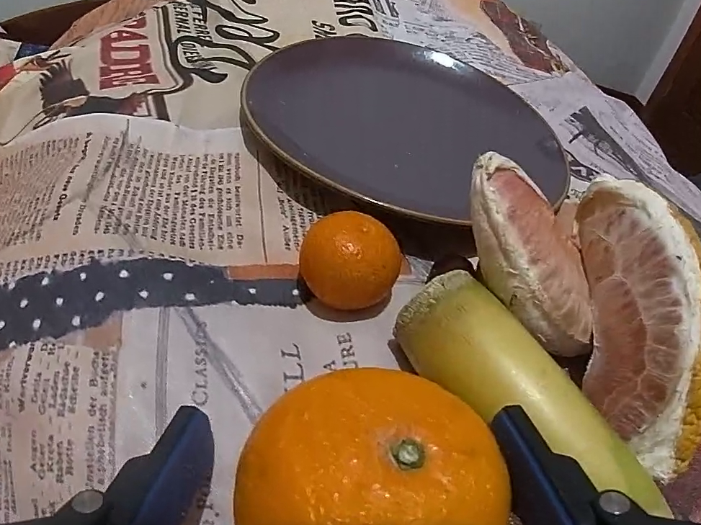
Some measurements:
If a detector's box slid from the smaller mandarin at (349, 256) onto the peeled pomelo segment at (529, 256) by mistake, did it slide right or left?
Right.
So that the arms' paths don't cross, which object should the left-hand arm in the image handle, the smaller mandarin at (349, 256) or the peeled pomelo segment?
The smaller mandarin.
